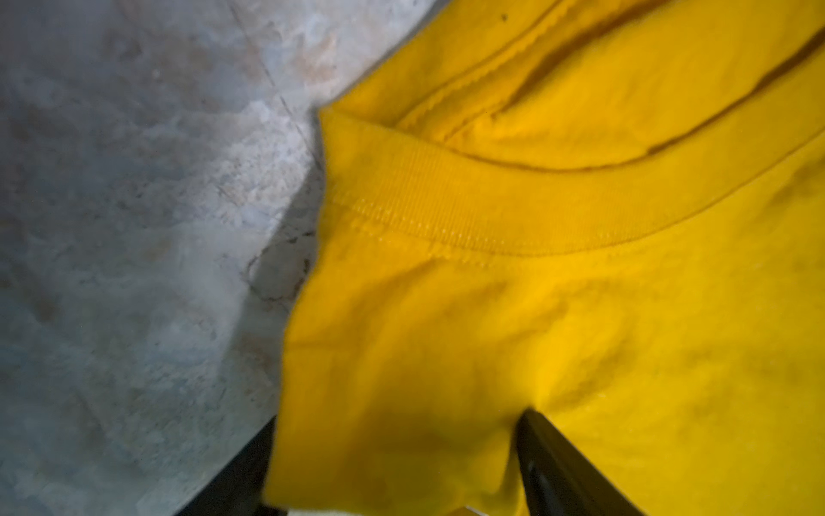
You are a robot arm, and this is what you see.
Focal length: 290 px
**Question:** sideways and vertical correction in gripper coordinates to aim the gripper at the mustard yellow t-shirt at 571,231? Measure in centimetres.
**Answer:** right 4.5, up 5.8

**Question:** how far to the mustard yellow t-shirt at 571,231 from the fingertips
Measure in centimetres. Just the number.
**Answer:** 7.4

